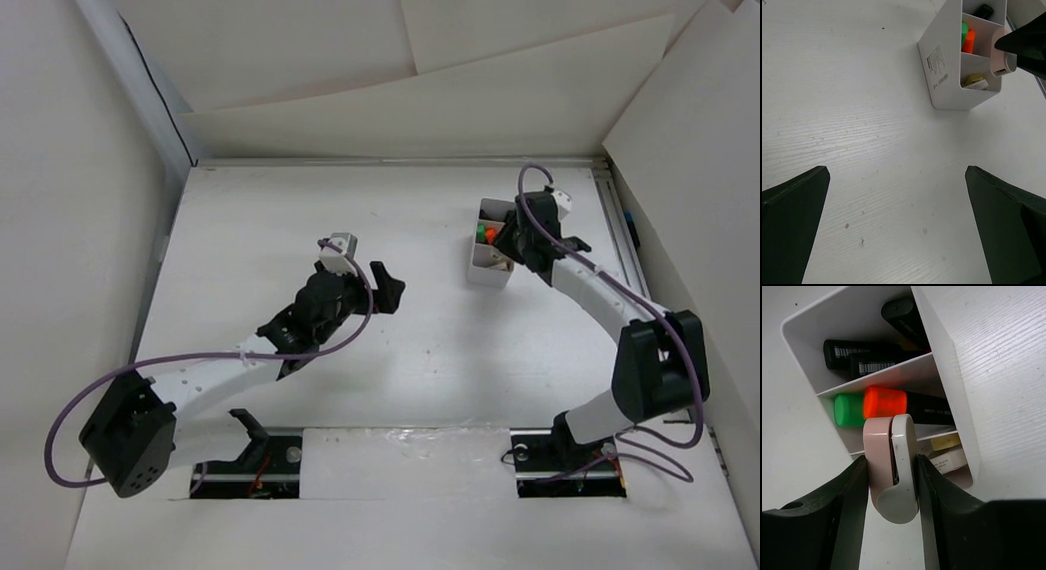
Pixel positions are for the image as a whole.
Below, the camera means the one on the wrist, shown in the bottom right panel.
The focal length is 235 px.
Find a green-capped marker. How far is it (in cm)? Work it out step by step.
Location: (848, 409)
Edges: (848, 393), (849, 426)
Size in the image = √((849 − 848)² + (426 − 393)²) = 33 px
Real size ≈ 2.6 cm
Depth = focal length × real size / size in the image = 235 × 2.6 / 33 = 18.5 cm
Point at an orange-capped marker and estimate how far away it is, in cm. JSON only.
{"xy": [884, 401], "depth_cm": 18.3}
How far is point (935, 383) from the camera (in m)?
0.22
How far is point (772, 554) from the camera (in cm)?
4.4
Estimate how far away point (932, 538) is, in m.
0.08
